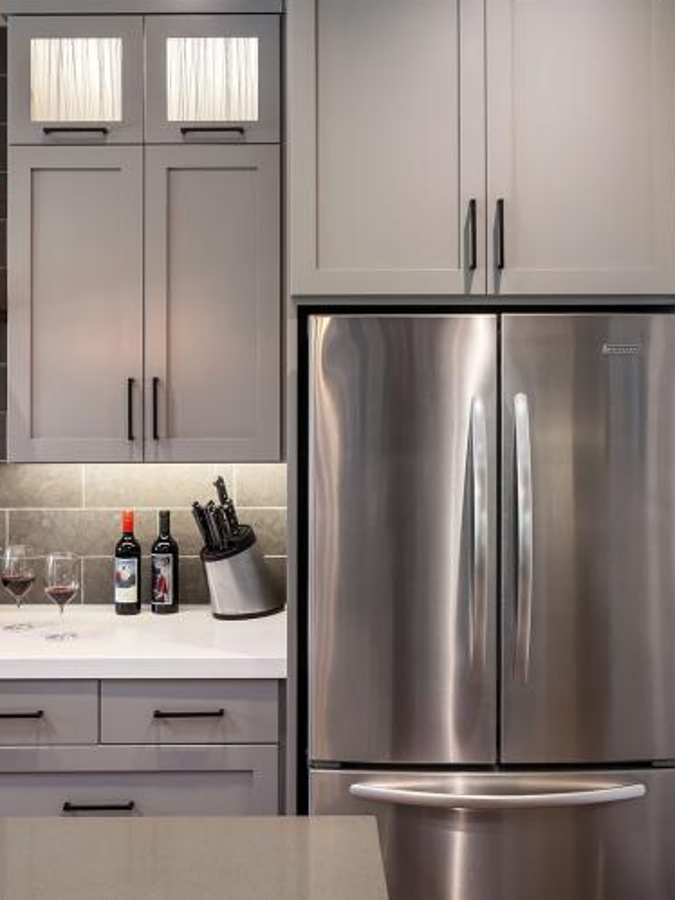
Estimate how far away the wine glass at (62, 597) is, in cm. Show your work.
Edge pixels: (63, 552), (63, 639)
True size ~ 22.6 cm
Apparent size = 639 - 552 = 87 px
Focal length ~ 1050 px
Depth = focal length * true size / apparent size = 1050 * 22.6 / 87 = 272.8 cm
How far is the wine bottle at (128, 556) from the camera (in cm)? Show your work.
Edge pixels: (127, 510), (126, 615)
True size ~ 29.2 cm
Apparent size = sqrt((127 - 126)**2 + (615 - 510)**2) = 105 px
Depth = focal length * true size / apparent size = 1050 * 29.2 / 105 = 292.0 cm
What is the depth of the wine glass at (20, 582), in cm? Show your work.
Edge pixels: (18, 544), (18, 628)
True size ~ 22.2 cm
Apparent size = 628 - 544 = 84 px
Depth = focal length * true size / apparent size = 1050 * 22.2 / 84 = 277.5 cm
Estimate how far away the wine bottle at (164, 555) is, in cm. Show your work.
Edge pixels: (164, 509), (164, 613)
True size ~ 29.1 cm
Apparent size = 613 - 509 = 104 px
Depth = focal length * true size / apparent size = 1050 * 29.1 / 104 = 293.8 cm
